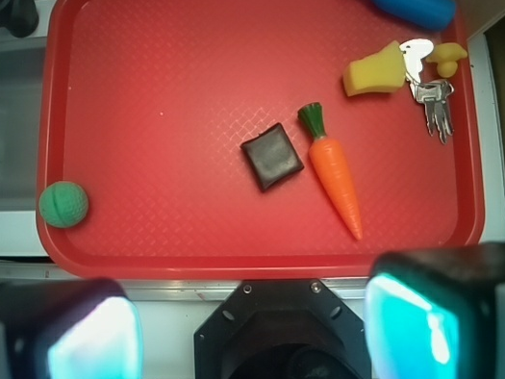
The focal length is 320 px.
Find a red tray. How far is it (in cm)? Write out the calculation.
Position in the image: (155, 38)
Endpoints: (41, 122), (475, 122)
Span in the image = 475 - 41 = 434 px
Real span ≈ 40.8 cm
Distance from the camera = focal length × real span / span in the image = 320 × 40.8 / 434 = 30.1 cm
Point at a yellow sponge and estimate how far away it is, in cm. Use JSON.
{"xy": [377, 73], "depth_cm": 28.5}
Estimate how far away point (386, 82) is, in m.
0.285
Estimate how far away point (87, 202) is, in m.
0.285
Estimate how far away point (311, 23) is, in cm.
31.4
